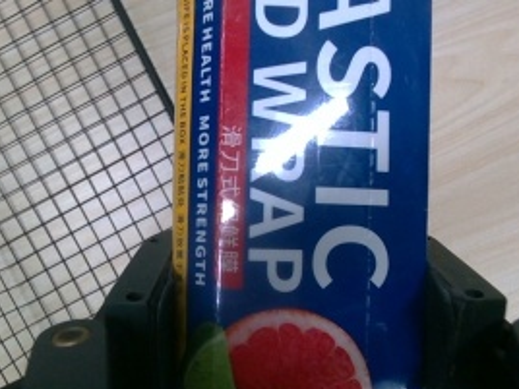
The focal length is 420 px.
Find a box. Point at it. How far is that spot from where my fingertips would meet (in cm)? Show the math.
Where the fingertips would meet: at (282, 260), depth: about 11.4 cm
Box: at (301, 113), depth: about 7.9 cm
Ahead = object depth - fingertip depth = 7.9 - 11.4 = -3.5 cm
Right of the fingertips: about 0.1 cm
Down from the fingertips: about -3.0 cm
Total distance = sqrt(ahead^2 + right^2 + down^2) = sqrt((-3.5)^2 + 0.1^2 + (-3.0)^2) = 4.6 cm
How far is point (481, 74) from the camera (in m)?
0.258
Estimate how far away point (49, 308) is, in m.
0.259
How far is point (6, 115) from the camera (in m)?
0.251
